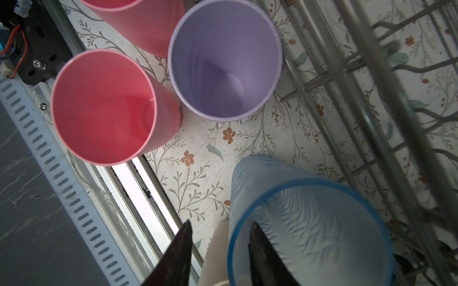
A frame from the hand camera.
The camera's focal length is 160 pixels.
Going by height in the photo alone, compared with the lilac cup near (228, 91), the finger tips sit lower.
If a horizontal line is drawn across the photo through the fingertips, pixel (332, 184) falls above it.
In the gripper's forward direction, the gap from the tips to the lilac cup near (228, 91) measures 6 in.
